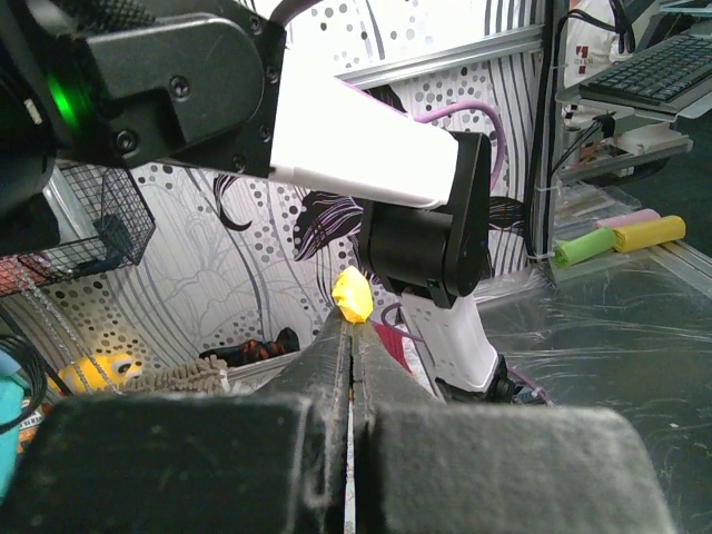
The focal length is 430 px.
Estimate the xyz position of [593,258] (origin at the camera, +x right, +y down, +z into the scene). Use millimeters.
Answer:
(471, -30, 849)

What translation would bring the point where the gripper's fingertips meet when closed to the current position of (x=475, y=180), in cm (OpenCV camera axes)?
(8.7, -8.2, 15.9)

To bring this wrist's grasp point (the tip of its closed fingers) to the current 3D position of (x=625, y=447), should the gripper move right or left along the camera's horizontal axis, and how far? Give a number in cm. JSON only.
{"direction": "right", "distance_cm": 2.2}

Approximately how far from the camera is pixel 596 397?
2.007ft

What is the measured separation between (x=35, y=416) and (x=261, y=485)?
23.74 inches

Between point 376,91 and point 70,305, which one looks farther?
point 70,305

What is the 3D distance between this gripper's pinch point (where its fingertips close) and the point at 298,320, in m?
0.75

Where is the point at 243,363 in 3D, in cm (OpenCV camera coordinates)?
(-21.9, 17.4, 83.9)

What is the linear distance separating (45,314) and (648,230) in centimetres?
112.6

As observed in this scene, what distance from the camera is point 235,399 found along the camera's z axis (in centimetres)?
3.5

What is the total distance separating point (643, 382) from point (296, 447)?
2.412 ft

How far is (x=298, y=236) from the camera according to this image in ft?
2.57

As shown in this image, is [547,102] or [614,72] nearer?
[614,72]

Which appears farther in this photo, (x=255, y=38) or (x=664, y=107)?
(x=664, y=107)

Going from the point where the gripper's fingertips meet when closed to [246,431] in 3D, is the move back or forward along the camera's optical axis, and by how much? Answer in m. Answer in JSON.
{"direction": "back", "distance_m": 0.117}

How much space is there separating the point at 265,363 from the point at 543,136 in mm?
635

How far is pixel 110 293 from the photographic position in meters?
0.78

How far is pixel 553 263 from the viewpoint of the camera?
865 mm

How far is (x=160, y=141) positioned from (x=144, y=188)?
60.6cm

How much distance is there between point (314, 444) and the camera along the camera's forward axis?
0.04m

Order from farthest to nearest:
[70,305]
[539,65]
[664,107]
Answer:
[70,305], [539,65], [664,107]

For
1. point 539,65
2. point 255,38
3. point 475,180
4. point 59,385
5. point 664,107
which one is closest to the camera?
point 255,38

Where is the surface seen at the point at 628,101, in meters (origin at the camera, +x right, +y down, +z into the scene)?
(0.384, -0.243, 0.601)

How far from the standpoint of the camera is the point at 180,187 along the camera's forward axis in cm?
69.9

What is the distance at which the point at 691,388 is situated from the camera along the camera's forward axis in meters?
0.60

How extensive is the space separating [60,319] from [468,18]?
849 millimetres

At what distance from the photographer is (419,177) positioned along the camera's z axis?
286 millimetres
